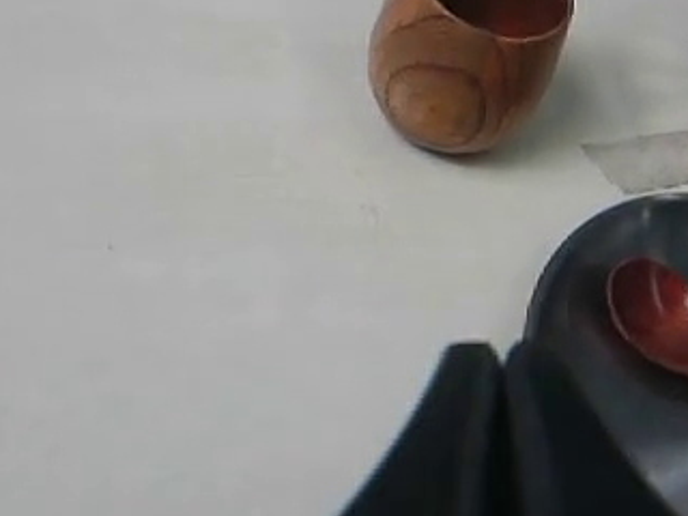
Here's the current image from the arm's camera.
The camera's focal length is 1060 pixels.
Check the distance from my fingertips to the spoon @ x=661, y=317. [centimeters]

30.7 cm

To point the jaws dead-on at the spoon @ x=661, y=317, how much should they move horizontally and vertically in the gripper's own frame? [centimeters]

6.6 cm to the right, then 13.9 cm down

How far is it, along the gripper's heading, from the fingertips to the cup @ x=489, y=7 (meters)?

0.340 m

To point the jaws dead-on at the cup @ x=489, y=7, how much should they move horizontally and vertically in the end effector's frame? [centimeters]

0.2 cm to the left, then 3.2 cm down

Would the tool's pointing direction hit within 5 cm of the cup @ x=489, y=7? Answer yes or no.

yes

